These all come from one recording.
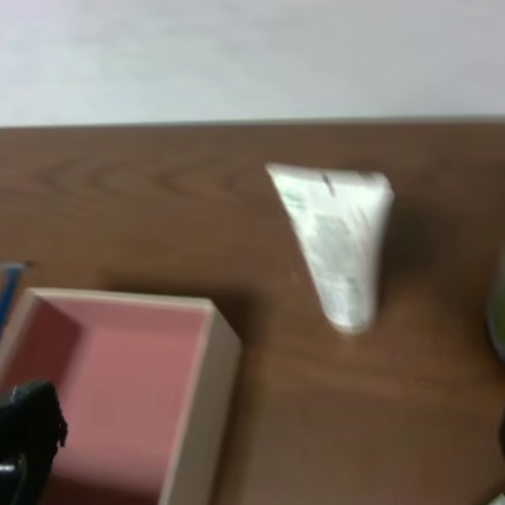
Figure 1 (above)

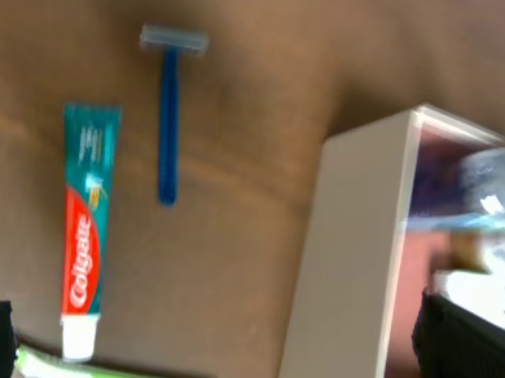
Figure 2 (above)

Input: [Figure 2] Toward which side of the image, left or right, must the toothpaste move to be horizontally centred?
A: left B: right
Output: B: right
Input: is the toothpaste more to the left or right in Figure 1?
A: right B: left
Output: A: right
